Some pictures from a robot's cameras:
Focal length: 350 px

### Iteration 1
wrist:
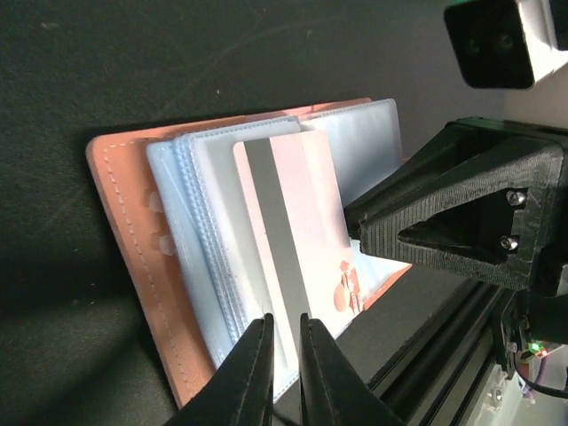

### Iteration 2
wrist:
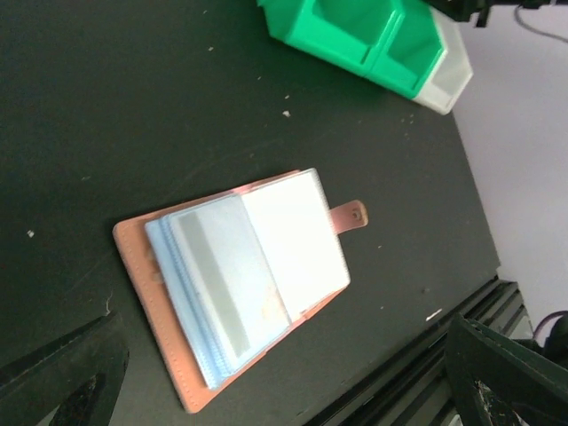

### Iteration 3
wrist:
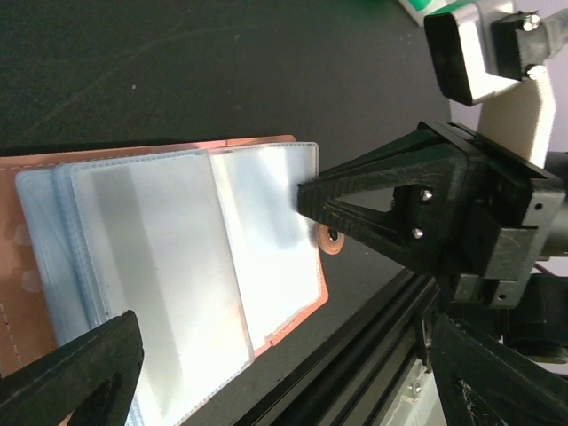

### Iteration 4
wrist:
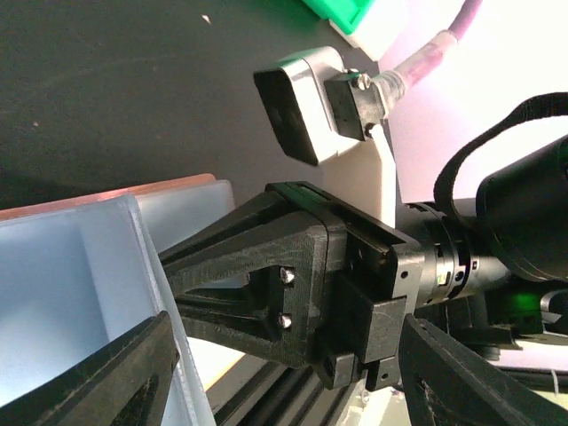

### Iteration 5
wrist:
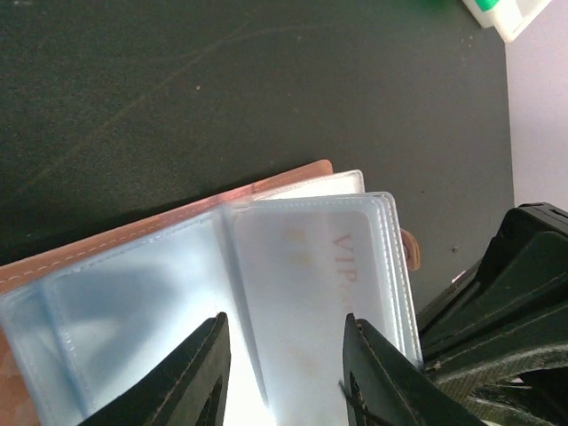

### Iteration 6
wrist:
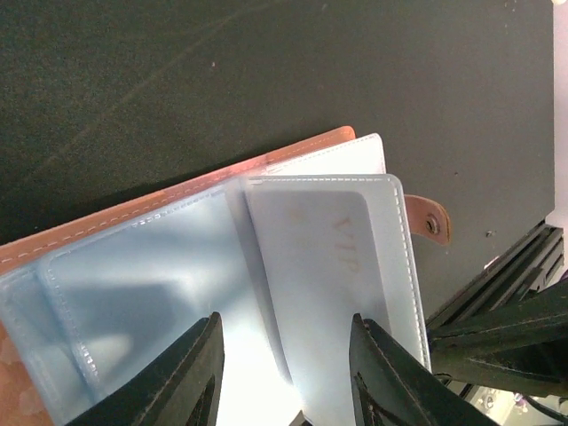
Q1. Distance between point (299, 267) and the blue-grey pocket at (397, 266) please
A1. 0.034 metres

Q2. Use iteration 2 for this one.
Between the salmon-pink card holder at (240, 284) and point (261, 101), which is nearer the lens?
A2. the salmon-pink card holder at (240, 284)

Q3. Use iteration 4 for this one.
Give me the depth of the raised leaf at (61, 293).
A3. 0.115 metres

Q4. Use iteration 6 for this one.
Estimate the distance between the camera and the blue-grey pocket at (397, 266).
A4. 0.084 metres

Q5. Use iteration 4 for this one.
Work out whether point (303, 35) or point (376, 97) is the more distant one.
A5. point (303, 35)

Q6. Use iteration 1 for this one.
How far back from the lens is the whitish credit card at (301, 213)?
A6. 0.136 metres

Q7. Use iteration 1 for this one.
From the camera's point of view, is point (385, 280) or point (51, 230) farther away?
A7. point (385, 280)

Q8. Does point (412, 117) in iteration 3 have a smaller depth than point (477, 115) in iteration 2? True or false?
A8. true

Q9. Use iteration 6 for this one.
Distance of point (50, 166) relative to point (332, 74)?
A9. 0.122 metres

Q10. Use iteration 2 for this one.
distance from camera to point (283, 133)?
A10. 0.290 metres

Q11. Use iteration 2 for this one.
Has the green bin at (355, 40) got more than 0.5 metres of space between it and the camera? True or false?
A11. false

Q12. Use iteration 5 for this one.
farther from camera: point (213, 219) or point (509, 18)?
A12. point (509, 18)

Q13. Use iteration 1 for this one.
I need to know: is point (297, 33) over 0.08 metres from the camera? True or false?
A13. true

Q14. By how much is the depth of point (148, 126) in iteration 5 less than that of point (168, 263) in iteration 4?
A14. 0.023 metres

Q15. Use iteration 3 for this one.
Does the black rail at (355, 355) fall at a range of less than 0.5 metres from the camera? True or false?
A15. true

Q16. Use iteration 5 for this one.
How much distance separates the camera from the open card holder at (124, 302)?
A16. 0.102 metres

